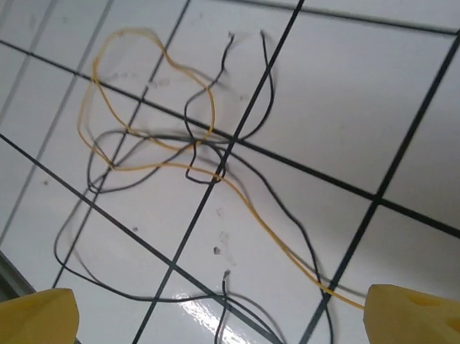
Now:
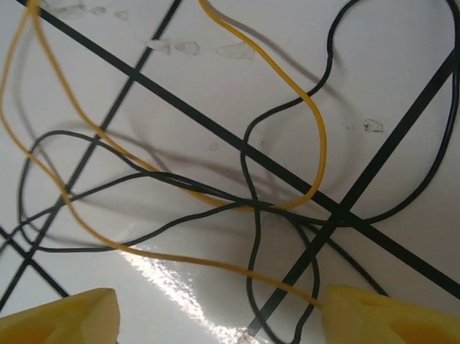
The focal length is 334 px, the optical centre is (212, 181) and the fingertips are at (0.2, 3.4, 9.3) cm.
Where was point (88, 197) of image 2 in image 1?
[121, 164]
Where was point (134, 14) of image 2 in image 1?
[139, 73]
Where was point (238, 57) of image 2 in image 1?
[185, 81]
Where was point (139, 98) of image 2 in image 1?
[143, 109]
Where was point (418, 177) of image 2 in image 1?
[262, 114]
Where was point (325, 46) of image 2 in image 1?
[220, 67]
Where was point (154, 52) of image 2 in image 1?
[149, 88]
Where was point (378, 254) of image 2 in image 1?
[251, 153]
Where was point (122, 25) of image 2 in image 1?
[134, 79]
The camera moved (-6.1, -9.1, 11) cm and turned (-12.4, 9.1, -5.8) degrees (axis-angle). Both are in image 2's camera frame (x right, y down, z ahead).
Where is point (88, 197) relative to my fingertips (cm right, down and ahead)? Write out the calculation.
Match in image 1: (121, 164)
Lens distortion: small
Corrected for the turn = (121, 164) rotated by (12.4, -9.1, 5.8) degrees = (62, 73)
Parallax in y = 73 − 197 = -124 px
Pixels from centre = 73 − 181 = -108 px
Depth = (focal length × move down − pixels from centre × move ahead) ÷ parallax = (334 × (-9.1) − (-108) × 11) ÷ (-124) = (-3039.4 − (-1188)) ÷ (-124) = -1851.4 ÷ (-124) = 14.9 cm
Right of the camera = (x − centre x) × depth ÷ focal length = (88 − 212) × 14.9 ÷ 334 = -5.5 cm
Down from the camera = (y − centre y) × depth ÷ focal length = (197 − 181) × 14.9 ÷ 334 = 0.7 cm
Offset = (right, down, depth) − fingertips = (-5.5, 0.7, 14.9) − (0.2, 3.4, 9.3) = (-5.7, -2.7, 5.6) cm
If I closed now, would that point be between the fingertips? no
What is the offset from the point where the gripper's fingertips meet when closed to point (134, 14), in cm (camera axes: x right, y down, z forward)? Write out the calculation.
Match in image 1: (139, 73)
Lens distortion: small
Corrected for the turn = (139, 73) rotated by (12.4, -9.1, 5.8) degrees = (87, -34)
Parallax in y = -34 − 14 = -48 px
Pixels from centre = -34 − 181 = -215 px
Depth = (focal length × move down − pixels from centre × move ahead) ÷ parallax = (334 × (-9.1) − (-215) × 11) ÷ (-48) = (-3039.4 − (-2365)) ÷ (-48) = -674.4 ÷ (-48) = 14.0 cm
Right of the camera = (x − centre x) × depth ÷ focal length = (134 − 212) × 14.0 ÷ 334 = -3.3 cm
Down from the camera = (y − centre y) × depth ÷ focal length = (14 − 181) × 14.0 ÷ 334 = -7.0 cm
Offset = (right, down, depth) − fingertips = (-3.3, -7.0, 14.0) − (0.2, 3.4, 9.3) = (-3.5, -10.4, 4.7) cm
If I closed now, would that point be between the fingertips? no
